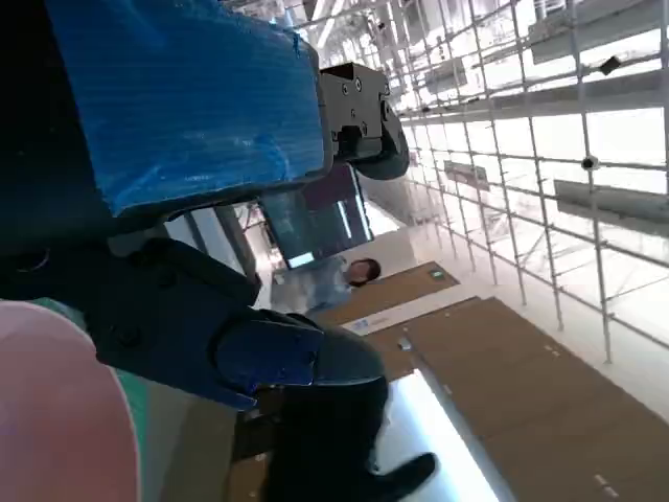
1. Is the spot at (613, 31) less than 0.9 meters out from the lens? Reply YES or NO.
NO
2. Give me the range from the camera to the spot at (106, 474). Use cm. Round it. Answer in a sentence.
The spot at (106, 474) appears at a camera distance of 32 centimeters.
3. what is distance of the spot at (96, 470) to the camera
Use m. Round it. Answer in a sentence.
The estimated depth of the spot at (96, 470) from the camera is 0.32 meters.
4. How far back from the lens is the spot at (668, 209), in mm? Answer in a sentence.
From where the picture was taken, the spot at (668, 209) is about 2497 millimeters away.
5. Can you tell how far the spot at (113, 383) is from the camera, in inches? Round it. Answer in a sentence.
From the viewpoint of this photo, the spot at (113, 383) is 13 inches away.
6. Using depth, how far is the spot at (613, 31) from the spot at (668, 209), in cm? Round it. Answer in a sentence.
The segment joining the spot at (613, 31) and the spot at (668, 209) has a length of 111 centimeters.
